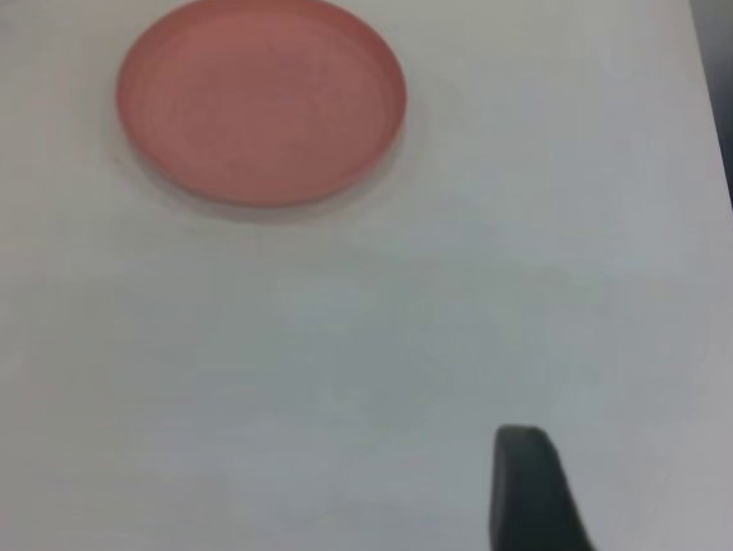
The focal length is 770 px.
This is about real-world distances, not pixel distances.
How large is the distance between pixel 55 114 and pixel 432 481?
1.211 ft

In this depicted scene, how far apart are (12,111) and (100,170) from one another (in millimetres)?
85

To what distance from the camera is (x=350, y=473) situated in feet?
1.434

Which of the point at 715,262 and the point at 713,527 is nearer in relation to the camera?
the point at 713,527

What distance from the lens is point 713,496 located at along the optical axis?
0.448m

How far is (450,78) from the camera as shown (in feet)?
2.013

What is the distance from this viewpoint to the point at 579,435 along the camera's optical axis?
1.513 feet

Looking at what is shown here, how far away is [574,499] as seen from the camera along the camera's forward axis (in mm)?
438

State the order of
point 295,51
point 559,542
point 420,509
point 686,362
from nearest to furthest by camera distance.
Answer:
point 559,542, point 420,509, point 686,362, point 295,51

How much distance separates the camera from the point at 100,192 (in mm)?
527

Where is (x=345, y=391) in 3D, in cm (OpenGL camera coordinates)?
(-1.3, -7.0, -46.3)

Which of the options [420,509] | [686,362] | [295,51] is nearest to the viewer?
[420,509]

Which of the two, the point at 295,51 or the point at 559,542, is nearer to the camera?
the point at 559,542

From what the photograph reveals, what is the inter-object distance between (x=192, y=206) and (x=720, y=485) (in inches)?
14.58

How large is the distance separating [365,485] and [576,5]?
456 millimetres

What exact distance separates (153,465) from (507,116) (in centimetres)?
35.9

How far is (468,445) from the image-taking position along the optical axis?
17.79 inches

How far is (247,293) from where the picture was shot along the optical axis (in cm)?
49.5

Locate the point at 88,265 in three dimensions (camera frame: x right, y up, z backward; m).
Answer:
(-0.178, 0.007, -0.496)

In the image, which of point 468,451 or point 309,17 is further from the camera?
point 309,17

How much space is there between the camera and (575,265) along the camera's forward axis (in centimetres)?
52.7

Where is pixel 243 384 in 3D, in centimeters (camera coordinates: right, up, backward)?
(-7.3, -6.5, -46.1)

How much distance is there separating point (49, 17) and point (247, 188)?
9.11 inches
